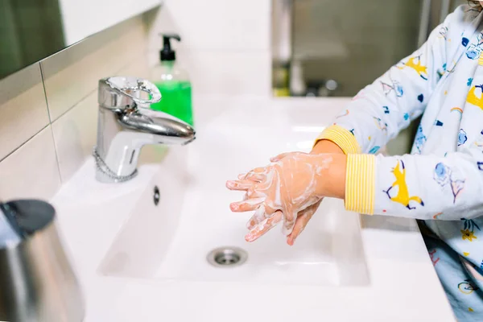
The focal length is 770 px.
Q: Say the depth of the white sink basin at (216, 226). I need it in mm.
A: About 1271 millimeters
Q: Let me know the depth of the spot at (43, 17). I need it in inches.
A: About 40.2 inches
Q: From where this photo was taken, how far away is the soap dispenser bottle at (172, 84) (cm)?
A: About 133.1 centimeters
